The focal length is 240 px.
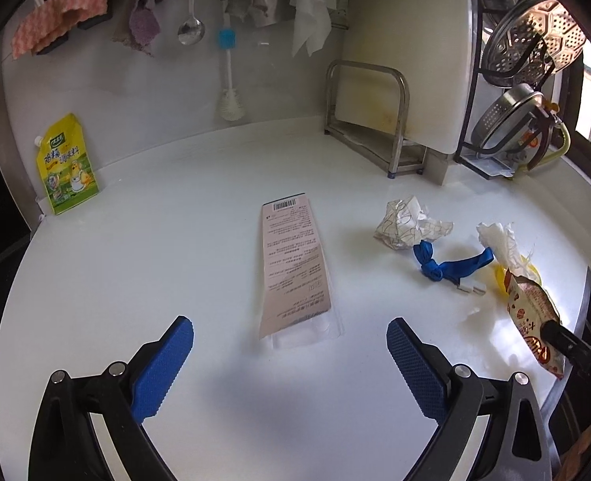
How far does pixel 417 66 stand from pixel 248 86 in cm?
29.7

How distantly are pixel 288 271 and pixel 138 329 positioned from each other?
14.6 cm

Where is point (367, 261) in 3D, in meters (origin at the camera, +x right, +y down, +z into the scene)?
(0.070, 0.020, 0.228)

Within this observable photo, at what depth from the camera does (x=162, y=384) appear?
2.74 inches

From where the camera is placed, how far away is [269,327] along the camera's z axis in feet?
0.509

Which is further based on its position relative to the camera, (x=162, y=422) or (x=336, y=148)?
(x=336, y=148)

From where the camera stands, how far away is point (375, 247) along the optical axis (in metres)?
0.242

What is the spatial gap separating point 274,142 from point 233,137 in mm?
83

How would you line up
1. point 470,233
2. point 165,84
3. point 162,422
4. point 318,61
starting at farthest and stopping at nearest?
point 318,61
point 165,84
point 470,233
point 162,422

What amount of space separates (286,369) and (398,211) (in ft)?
0.543

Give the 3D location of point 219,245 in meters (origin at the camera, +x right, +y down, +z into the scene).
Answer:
(-0.080, 0.004, 0.246)

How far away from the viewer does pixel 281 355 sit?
0.162m

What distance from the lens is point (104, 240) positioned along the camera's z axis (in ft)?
0.830

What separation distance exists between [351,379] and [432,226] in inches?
6.68

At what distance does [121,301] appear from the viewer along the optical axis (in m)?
0.189

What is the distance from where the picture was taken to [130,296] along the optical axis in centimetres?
19.4

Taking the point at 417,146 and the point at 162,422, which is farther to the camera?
the point at 417,146

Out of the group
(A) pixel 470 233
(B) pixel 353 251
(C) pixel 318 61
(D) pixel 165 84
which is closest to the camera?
(B) pixel 353 251

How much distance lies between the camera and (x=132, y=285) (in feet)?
0.668

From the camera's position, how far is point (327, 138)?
1.545 feet

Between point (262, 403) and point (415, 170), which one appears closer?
point (262, 403)

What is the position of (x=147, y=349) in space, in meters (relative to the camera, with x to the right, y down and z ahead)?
(-0.057, 0.041, 0.073)

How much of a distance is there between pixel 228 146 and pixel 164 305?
0.344m
